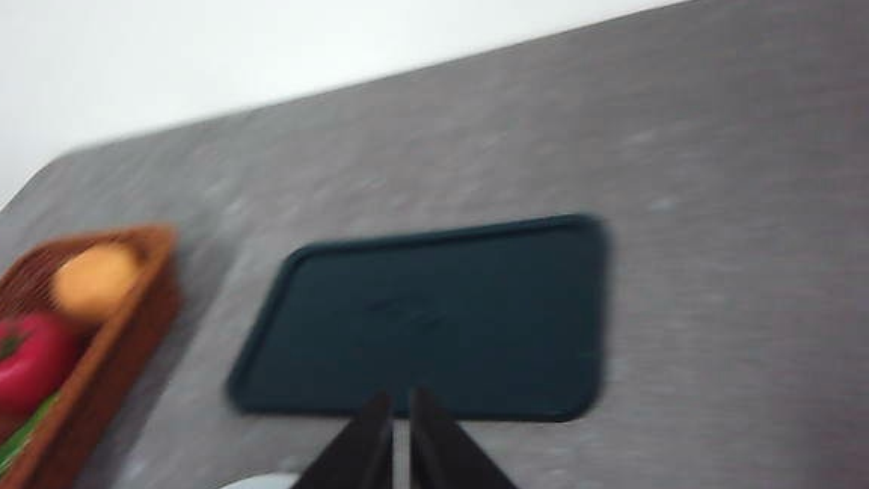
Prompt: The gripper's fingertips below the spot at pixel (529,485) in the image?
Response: no

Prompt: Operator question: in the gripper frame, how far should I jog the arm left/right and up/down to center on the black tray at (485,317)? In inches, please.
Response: right: 2.3, then down: 5.3

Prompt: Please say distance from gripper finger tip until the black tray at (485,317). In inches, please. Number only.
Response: 13.1

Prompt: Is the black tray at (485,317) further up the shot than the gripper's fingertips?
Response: yes

